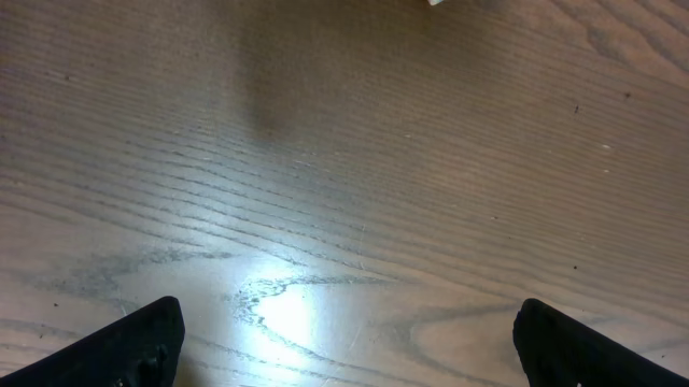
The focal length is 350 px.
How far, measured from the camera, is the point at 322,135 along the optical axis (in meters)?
0.210

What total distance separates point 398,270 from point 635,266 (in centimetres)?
20.1

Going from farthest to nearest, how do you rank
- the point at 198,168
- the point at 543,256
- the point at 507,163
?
the point at 543,256, the point at 507,163, the point at 198,168

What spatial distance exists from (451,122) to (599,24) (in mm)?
114

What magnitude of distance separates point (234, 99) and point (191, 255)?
0.324 feet

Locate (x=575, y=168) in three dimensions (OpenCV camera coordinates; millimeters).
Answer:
(162, -19, 246)

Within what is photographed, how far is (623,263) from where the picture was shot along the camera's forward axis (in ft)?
0.909

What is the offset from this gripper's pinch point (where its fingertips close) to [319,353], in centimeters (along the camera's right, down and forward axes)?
(-1.9, 8.0, 15.4)

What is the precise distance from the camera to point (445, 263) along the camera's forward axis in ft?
0.814

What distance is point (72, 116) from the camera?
184 millimetres

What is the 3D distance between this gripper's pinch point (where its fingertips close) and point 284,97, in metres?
0.142

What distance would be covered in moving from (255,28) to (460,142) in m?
0.140

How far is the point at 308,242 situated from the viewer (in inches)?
8.91

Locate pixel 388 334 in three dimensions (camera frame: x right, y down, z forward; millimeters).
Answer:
(30, 103, 256)

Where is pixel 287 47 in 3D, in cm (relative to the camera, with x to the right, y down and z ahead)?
(-3.3, -8.2, 19.4)

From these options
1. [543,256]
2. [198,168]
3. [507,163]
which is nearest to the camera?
[198,168]

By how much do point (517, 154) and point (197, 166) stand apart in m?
0.205

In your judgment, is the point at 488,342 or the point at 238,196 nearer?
the point at 238,196

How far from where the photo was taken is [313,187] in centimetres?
21.7

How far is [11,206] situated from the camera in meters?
0.190

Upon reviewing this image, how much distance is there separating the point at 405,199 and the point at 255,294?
0.116 meters

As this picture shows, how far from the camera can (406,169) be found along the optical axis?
0.737 ft

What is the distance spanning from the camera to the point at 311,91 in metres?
0.202

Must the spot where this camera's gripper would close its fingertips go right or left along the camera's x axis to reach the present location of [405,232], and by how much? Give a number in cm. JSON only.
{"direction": "right", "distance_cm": 4.0}

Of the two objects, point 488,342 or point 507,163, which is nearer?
point 507,163

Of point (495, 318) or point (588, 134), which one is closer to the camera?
point (588, 134)

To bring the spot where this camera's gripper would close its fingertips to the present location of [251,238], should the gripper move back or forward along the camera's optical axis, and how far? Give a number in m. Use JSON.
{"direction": "forward", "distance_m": 0.124}
